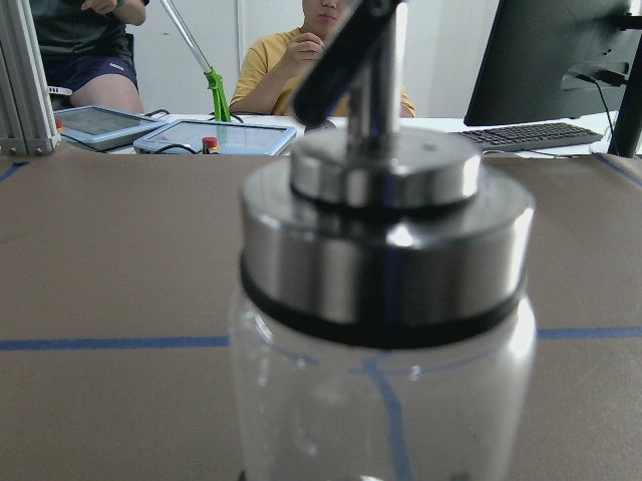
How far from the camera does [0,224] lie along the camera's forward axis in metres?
0.444

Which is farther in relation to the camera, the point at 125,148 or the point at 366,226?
the point at 125,148

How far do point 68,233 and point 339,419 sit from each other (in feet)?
1.115

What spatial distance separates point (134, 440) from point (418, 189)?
0.190 meters

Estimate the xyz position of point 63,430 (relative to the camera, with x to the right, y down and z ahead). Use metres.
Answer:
(-0.135, 0.100, 0.241)

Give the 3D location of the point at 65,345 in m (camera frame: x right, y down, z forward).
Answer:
(-0.165, 0.069, 0.298)

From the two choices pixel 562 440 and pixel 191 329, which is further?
pixel 191 329

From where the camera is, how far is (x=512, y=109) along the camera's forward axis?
2.359ft

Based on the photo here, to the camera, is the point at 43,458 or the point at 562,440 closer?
the point at 43,458

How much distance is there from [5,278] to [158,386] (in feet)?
0.615

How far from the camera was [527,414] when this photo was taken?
0.262 m

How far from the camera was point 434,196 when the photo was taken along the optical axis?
0.725 feet

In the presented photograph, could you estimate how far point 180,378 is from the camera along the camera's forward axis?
27.7cm

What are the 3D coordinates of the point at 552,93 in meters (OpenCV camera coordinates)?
(0.370, -0.234, 0.746)

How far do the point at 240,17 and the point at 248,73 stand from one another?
1.039 meters

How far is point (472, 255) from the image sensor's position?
0.755ft

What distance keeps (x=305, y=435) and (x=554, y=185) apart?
1.679 feet

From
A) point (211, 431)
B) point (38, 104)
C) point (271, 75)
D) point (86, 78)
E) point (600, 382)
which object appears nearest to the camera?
point (211, 431)

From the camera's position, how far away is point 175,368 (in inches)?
11.16

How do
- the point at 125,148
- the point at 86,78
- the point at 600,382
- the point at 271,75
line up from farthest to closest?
the point at 86,78 → the point at 271,75 → the point at 125,148 → the point at 600,382

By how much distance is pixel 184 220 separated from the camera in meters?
0.465

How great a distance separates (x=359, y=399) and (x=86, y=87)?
1.477m

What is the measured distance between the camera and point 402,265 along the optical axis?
20.7cm
